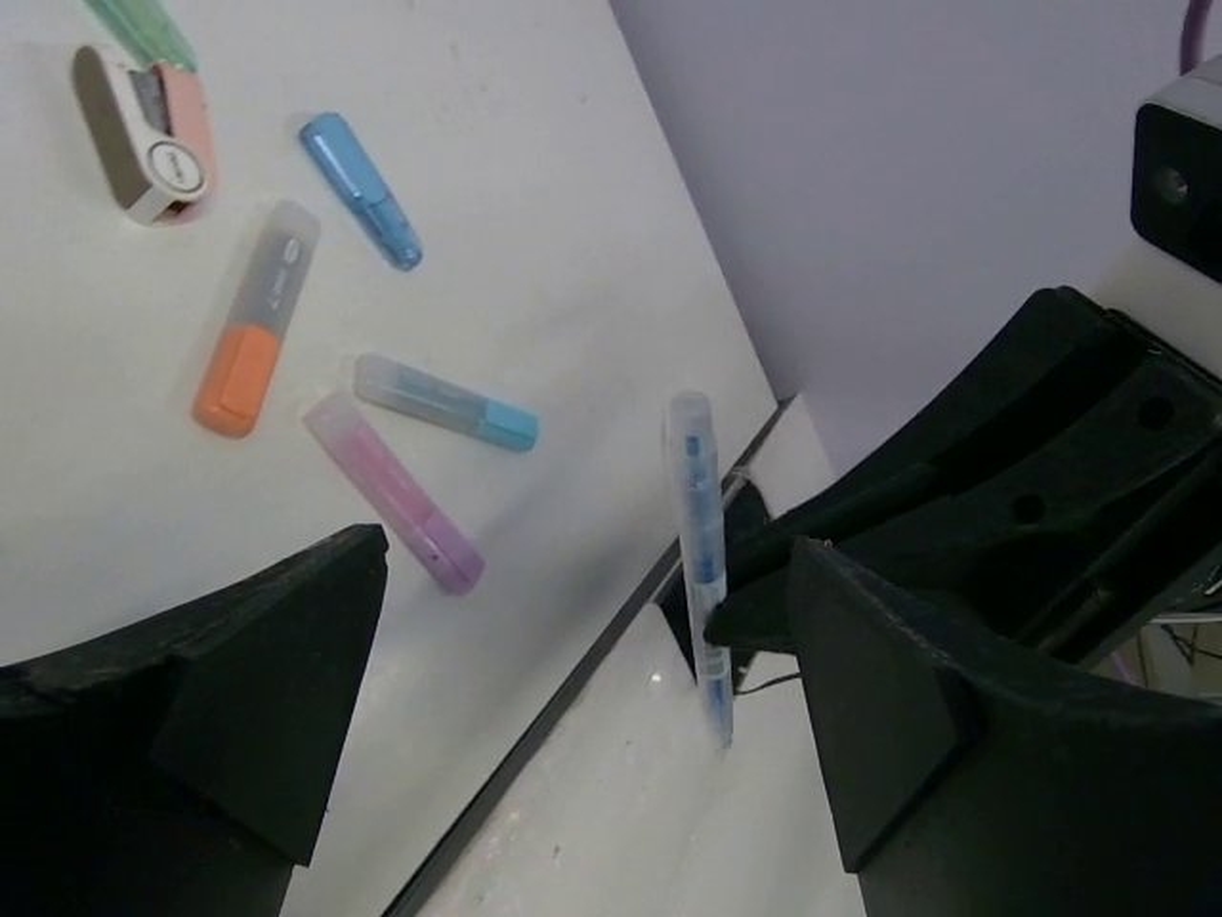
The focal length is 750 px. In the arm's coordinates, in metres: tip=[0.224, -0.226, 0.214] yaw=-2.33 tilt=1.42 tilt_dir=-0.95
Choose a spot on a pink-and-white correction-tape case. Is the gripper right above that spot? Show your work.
Pink-and-white correction-tape case: at (153, 138)
Going straight down, the gripper lands at: (146, 663)
Error right in the image ~ -0.060 m
Error up in the image ~ 0.185 m
Image right, in the arm's axes = (cos(yaw), sin(yaw)) = (cos(-2.33), sin(-2.33)) = (-0.688, -0.725)
Image up, in the arm's axes = (-sin(yaw), cos(yaw)) = (0.725, -0.688)
Move = error right * image right + error up * image up = -0.060 * (-0.688, -0.725) + 0.185 * (0.725, -0.688) = (0.175, -0.084) m
Target = tip + move = (0.224, -0.226) + (0.175, -0.084) = (0.399, -0.310) m
Distance to move = sqrt(0.175**2 + (-0.084)**2) = 0.194 m
Lined up (within 0.02 m)? 0.194 >= 0.02, so no
